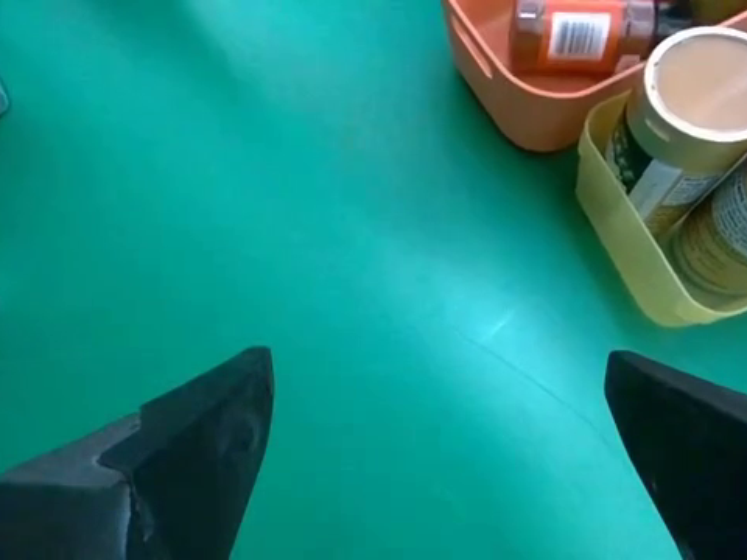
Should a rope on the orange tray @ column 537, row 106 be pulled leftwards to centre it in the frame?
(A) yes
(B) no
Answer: (A) yes
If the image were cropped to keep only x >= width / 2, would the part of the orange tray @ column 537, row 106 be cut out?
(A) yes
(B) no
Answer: (B) no
